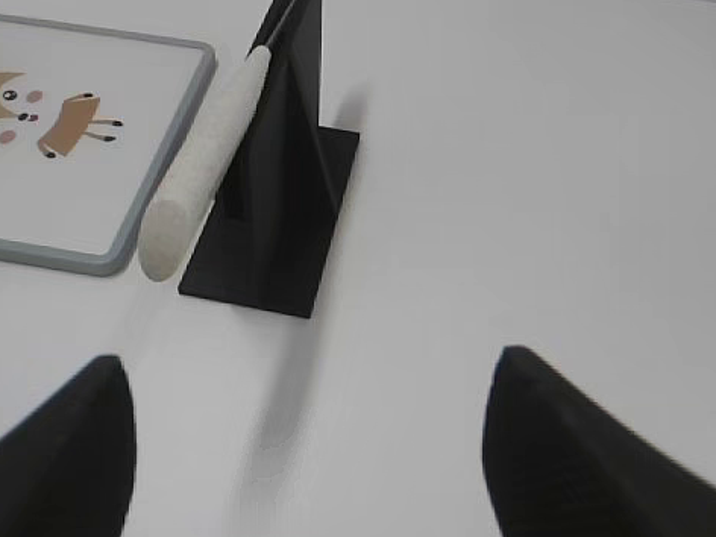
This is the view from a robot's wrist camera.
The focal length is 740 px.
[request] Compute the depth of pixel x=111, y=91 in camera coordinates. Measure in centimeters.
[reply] Approx. 52.1 centimeters
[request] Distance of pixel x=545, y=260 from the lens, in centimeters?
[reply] Approx. 45.6 centimeters
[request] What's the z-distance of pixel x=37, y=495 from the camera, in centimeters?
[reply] Approx. 8.1 centimeters
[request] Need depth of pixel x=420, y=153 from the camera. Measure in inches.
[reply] Approx. 20.0 inches
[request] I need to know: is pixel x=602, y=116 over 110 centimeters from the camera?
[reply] No
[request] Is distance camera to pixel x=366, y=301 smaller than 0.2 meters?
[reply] No
